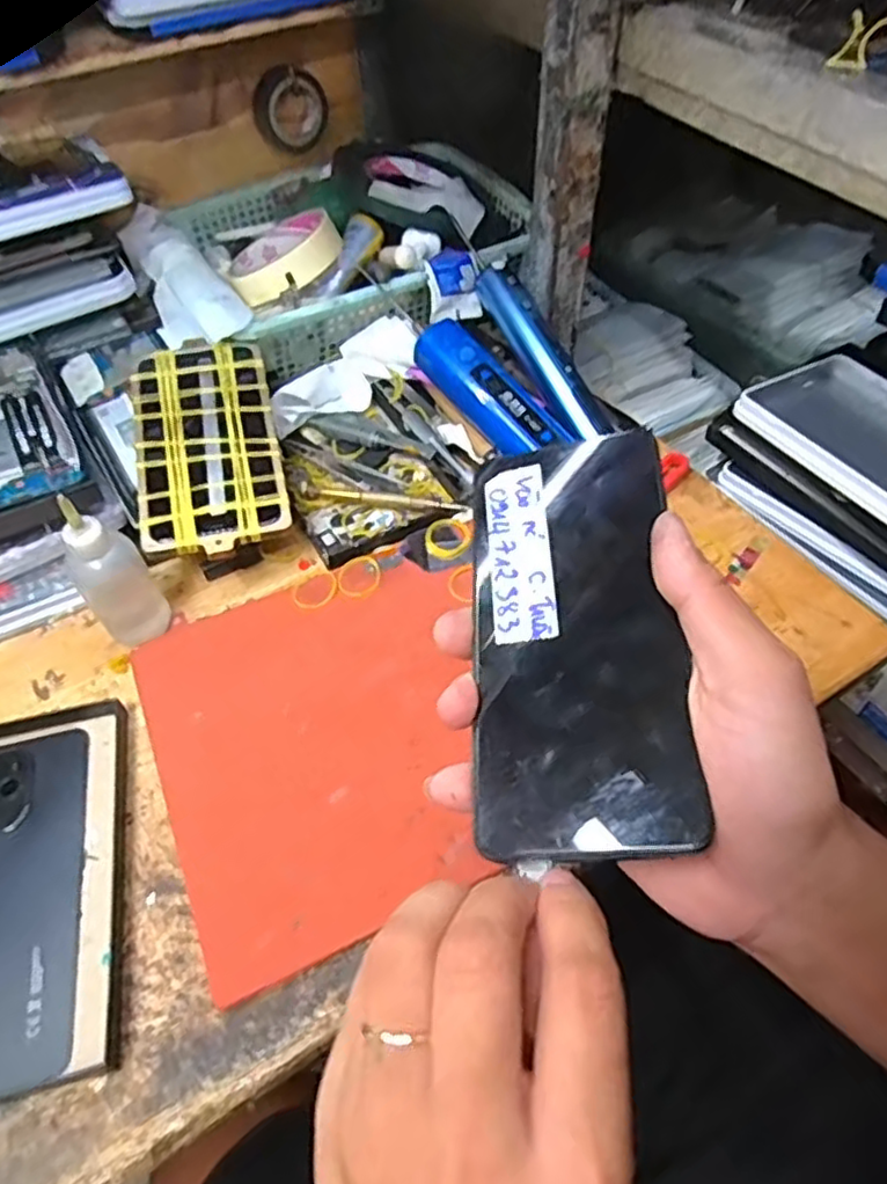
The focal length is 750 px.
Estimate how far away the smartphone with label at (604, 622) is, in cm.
27.3
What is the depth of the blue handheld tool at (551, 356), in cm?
52.2
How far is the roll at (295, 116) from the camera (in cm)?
59.3
